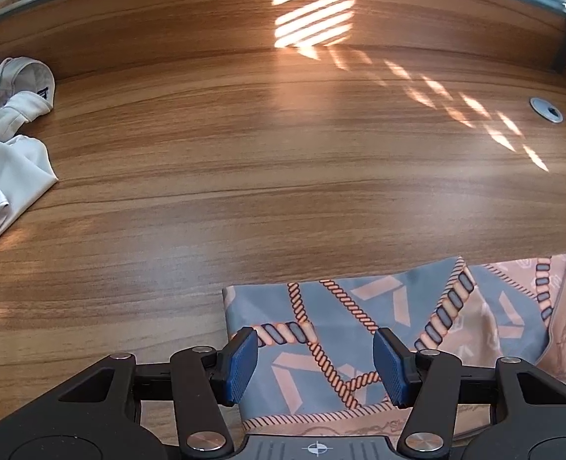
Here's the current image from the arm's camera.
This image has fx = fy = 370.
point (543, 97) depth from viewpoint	483 millimetres
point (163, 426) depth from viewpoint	204 millimetres
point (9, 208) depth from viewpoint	293 millimetres
